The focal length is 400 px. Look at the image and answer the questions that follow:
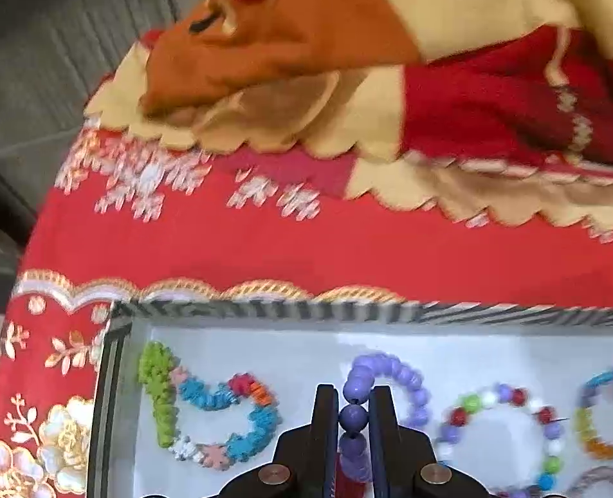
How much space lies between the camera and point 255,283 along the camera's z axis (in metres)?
0.220

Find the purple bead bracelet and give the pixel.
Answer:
(394, 377)

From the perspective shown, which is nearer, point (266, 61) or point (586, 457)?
point (586, 457)

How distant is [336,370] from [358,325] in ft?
0.083

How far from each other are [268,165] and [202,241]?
6.6 centimetres

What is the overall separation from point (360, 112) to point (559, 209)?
0.484ft

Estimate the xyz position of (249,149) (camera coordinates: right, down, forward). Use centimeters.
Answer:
(-4.0, -6.9, 26.8)

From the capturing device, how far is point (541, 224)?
22.5 cm

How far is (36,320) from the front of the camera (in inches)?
8.33

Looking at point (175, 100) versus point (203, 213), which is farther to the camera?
point (175, 100)

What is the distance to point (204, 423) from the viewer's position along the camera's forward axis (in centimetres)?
17.9

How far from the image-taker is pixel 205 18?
1.008 ft

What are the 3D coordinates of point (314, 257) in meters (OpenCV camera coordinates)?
(0.005, 0.005, 0.225)

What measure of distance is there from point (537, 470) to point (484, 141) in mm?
207

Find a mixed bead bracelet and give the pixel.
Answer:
(503,438)

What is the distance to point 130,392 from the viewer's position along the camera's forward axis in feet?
0.594

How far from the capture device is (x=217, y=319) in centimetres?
19.0

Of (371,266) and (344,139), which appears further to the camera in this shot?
(344,139)

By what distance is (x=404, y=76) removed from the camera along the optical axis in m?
0.247
